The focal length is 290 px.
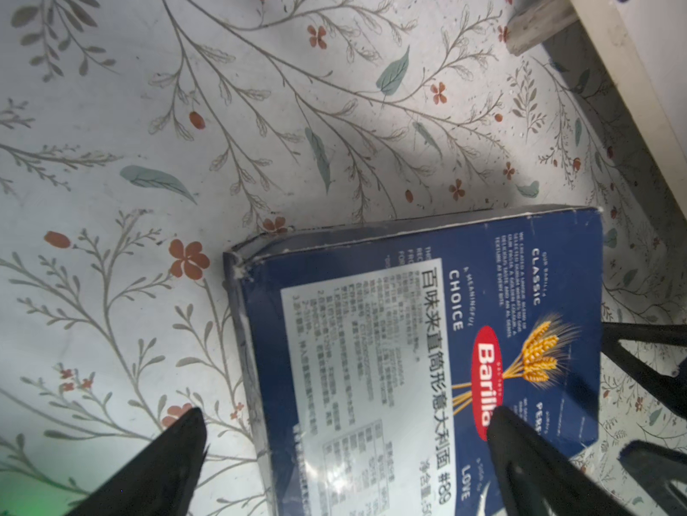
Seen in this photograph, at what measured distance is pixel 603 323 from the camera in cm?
19.6

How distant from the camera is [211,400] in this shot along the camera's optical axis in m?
0.157

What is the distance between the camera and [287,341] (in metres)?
0.093

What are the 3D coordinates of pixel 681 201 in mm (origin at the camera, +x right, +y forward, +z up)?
(276, 231, 43)

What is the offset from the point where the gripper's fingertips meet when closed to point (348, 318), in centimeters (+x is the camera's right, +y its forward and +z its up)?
(0.1, 0.7, 3.1)

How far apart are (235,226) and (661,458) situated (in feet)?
0.717

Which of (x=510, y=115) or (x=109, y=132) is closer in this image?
(x=109, y=132)

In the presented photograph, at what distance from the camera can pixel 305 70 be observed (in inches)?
6.35

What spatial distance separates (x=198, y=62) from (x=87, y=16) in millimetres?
43

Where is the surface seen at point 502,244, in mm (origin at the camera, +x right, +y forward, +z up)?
(73, 132, 6)

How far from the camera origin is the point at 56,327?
130 mm

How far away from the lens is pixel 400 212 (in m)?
0.193

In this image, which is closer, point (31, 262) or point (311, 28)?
point (31, 262)

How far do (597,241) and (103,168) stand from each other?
10.13 inches

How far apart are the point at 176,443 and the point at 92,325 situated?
3.59 inches

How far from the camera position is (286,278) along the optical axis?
92 millimetres

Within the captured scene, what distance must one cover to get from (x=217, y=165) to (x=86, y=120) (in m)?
0.054

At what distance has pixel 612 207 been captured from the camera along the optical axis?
0.287 metres

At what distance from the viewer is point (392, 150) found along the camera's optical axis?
186 mm

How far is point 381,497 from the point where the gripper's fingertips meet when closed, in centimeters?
4.3

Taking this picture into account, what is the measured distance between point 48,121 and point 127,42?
0.152ft

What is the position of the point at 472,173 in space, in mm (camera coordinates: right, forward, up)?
(96, 214, 59)

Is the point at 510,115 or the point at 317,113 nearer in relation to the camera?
the point at 317,113

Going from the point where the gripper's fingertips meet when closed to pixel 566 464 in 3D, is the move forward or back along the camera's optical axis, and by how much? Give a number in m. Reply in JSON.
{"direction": "back", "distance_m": 0.025}

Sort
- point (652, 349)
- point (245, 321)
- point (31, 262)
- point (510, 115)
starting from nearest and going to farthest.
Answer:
point (245, 321) → point (31, 262) → point (510, 115) → point (652, 349)

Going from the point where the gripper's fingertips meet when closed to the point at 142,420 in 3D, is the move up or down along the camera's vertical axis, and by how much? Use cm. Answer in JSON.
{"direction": "down", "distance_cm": 2.5}

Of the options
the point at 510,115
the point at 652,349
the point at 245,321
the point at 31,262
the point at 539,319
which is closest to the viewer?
the point at 245,321
